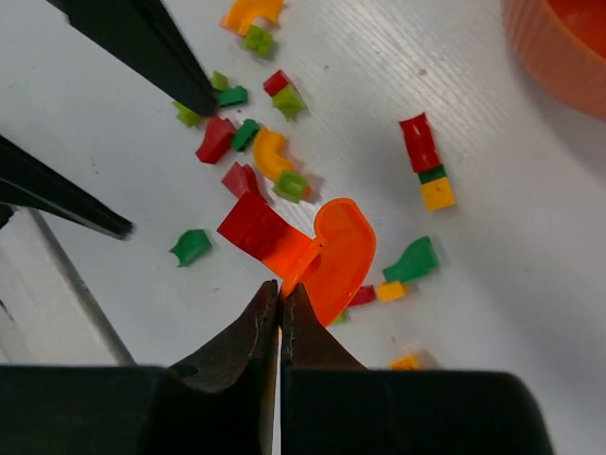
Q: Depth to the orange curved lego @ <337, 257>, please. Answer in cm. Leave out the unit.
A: 15.8
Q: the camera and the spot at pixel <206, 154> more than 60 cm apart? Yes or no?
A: no
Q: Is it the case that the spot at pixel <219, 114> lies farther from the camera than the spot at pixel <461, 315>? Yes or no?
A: yes
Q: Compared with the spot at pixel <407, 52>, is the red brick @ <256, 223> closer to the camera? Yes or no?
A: yes
